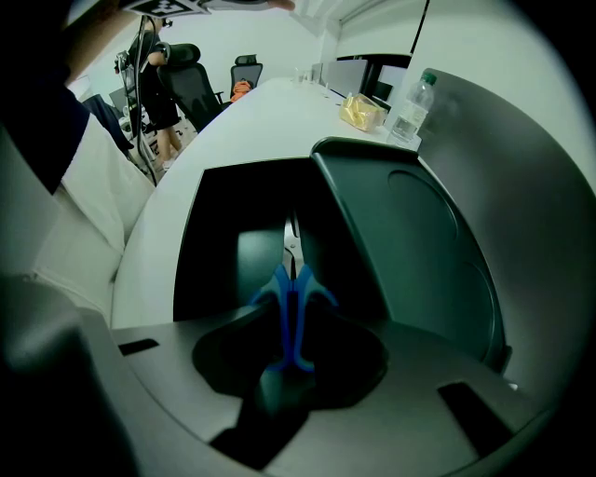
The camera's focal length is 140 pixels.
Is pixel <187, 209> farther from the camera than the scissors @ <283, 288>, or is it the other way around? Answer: pixel <187, 209>
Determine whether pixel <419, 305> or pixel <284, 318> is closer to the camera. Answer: pixel <419, 305>
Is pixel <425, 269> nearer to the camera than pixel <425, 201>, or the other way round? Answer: pixel <425, 269>
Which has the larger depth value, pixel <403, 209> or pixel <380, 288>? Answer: pixel <403, 209>
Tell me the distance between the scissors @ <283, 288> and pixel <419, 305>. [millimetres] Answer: 87 mm
